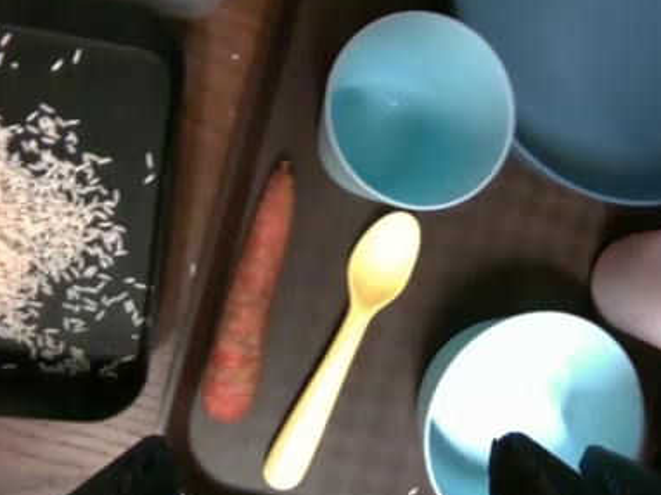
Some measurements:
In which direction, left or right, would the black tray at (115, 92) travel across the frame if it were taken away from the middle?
Left
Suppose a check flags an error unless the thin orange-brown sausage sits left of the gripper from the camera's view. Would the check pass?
Yes
